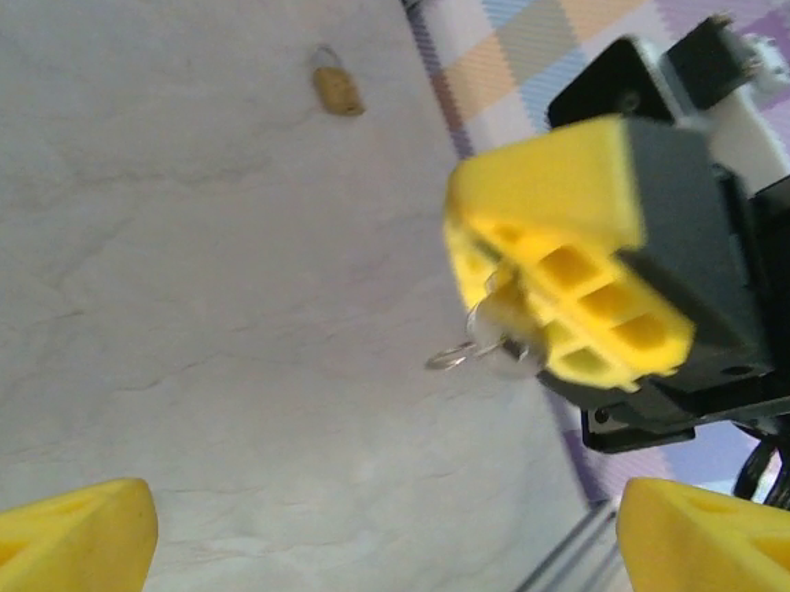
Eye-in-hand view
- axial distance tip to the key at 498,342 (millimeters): 36
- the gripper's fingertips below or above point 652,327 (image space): below
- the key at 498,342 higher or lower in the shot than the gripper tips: higher
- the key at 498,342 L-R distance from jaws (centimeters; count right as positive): 2.5
